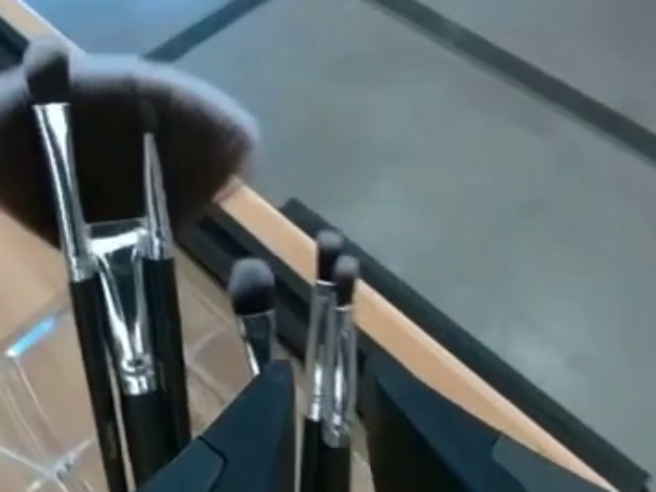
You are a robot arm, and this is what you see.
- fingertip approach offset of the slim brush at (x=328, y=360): 0.7 cm
